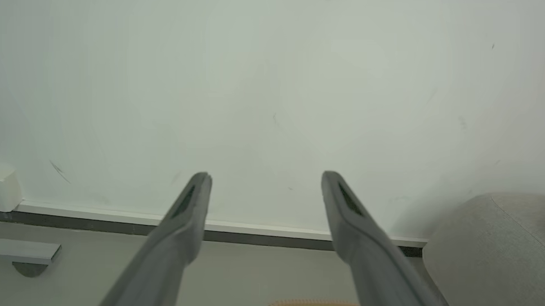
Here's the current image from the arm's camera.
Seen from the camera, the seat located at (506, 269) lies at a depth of 0.48 metres.
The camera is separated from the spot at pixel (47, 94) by 0.52 metres.
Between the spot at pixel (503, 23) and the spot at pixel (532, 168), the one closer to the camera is the spot at pixel (503, 23).
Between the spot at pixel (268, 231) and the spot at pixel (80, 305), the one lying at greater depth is the spot at pixel (268, 231).
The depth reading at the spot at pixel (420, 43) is 0.54 metres.
